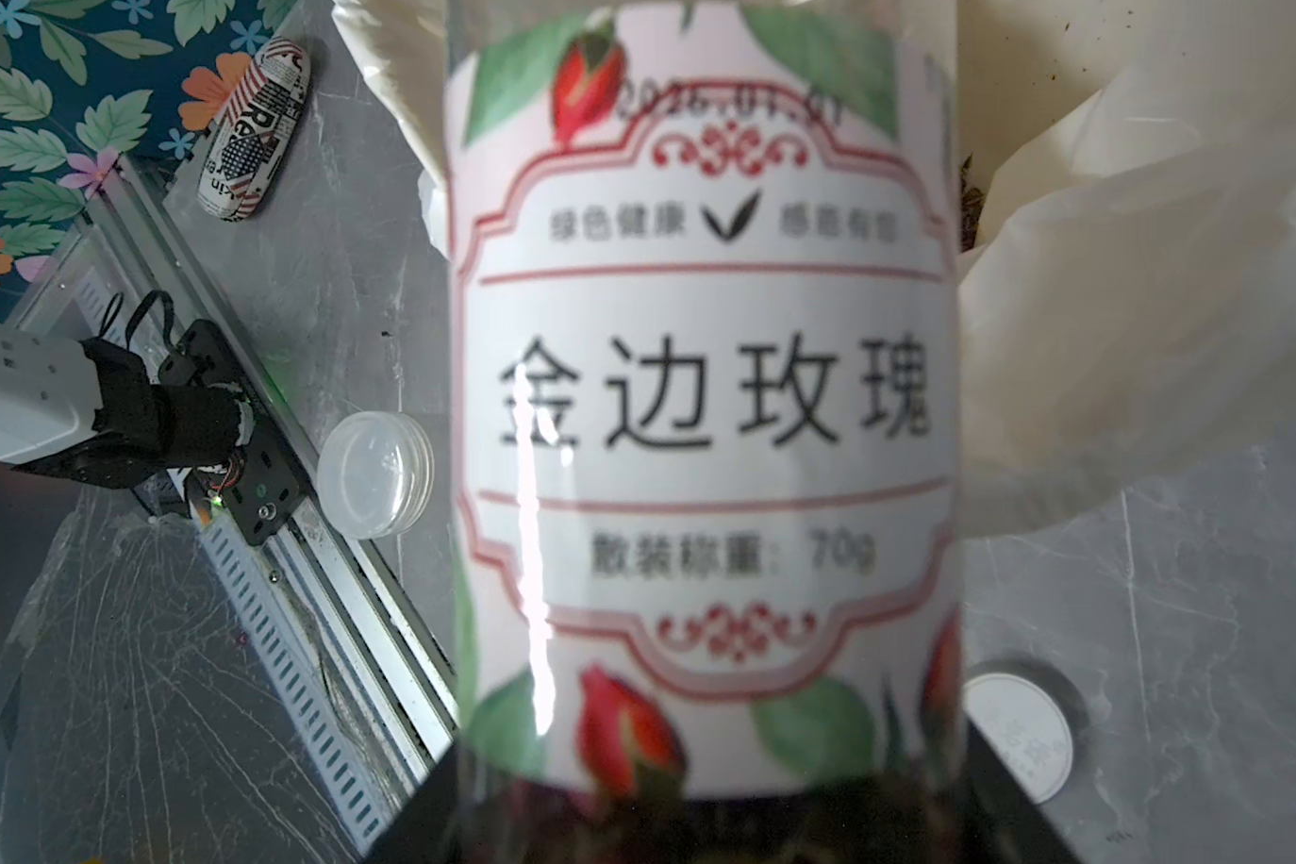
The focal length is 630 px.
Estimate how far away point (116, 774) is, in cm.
54.5
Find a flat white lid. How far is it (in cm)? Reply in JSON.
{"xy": [1022, 725], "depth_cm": 35.1}
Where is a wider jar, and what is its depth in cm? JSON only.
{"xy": [704, 373], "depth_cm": 5.5}
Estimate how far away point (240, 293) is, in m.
0.576
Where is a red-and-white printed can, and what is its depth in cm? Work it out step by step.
Pixel: (253, 131)
Edge pixels: (218, 218), (288, 39)
Span in the image = sqrt((288 - 218)**2 + (218 - 39)**2) = 192 px
Physical span ~ 16.3 cm
Distance = focal length * physical span / span in the image = 630 * 16.3 / 192 = 53.5 cm
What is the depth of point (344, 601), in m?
0.496
